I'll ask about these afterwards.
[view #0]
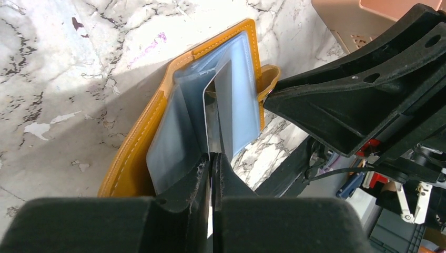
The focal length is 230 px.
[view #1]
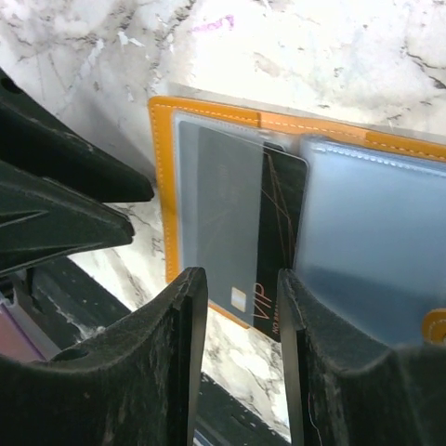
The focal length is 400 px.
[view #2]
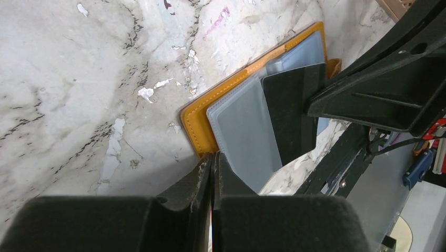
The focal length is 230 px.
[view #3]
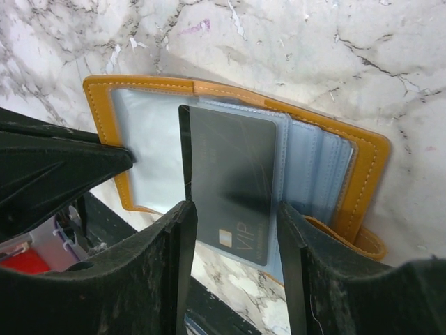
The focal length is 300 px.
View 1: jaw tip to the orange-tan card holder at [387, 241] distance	5 cm
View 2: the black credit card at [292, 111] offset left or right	Right: 6 cm
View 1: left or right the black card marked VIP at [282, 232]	Right
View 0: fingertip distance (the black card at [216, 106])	3 cm
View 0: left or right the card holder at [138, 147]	Left
